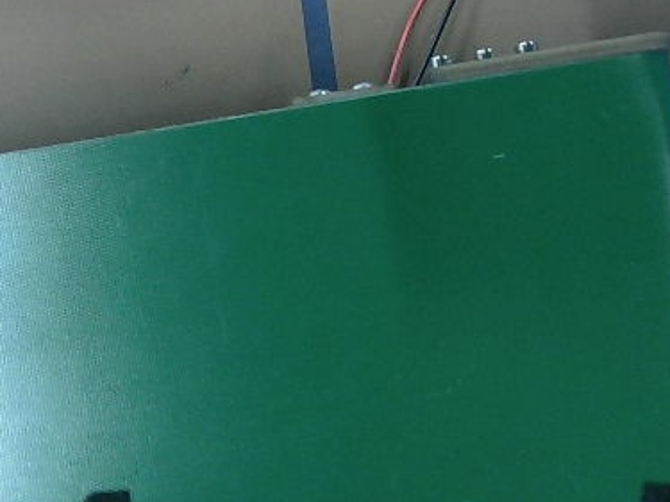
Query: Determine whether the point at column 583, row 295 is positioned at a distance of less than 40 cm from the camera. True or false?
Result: true
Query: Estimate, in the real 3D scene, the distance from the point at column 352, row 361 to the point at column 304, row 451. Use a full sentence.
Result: In the real scene, the point at column 352, row 361 and the point at column 304, row 451 are separated by 3.2 cm, point to point.
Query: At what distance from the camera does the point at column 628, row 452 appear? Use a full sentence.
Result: The point at column 628, row 452 lies at roughly 26.9 cm from the camera.
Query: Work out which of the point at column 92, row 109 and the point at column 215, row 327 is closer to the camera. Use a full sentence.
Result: Checking the point at column 92, row 109 against the point at column 215, row 327, the one with less depth is the point at column 215, row 327.
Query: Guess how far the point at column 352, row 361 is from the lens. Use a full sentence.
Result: The range from the camera to the point at column 352, row 361 is 26.7 cm.
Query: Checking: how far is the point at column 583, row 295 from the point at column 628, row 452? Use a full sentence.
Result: The estimated distance from the point at column 628, row 452 to the point at column 583, row 295 is 5.1 cm.
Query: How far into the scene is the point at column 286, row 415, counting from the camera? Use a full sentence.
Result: The distance between the lens and the point at column 286, row 415 is 26.7 cm.
